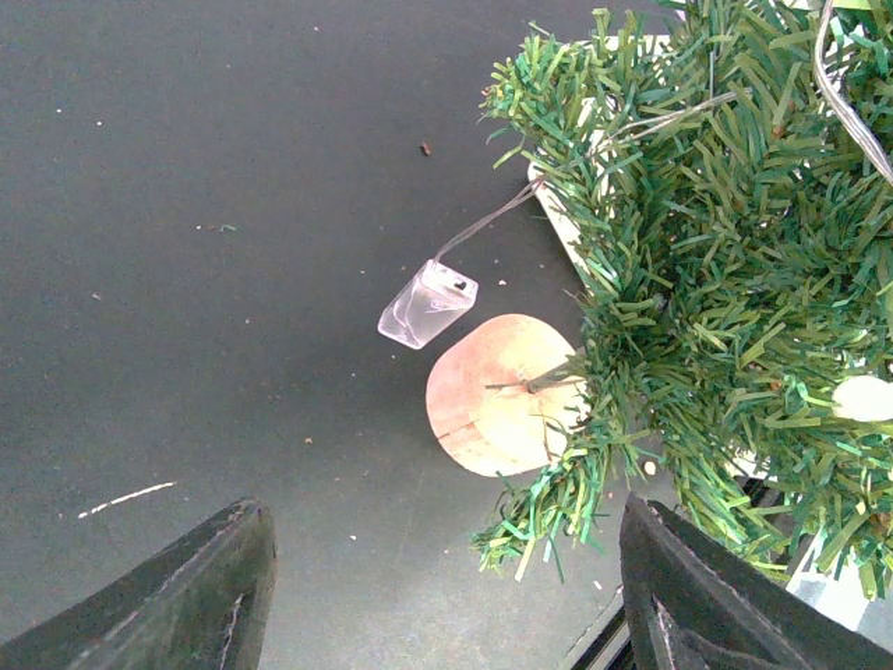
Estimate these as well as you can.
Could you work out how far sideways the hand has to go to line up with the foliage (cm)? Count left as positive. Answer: -9.3
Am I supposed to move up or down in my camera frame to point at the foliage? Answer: up
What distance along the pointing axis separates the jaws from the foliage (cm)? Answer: 10.5
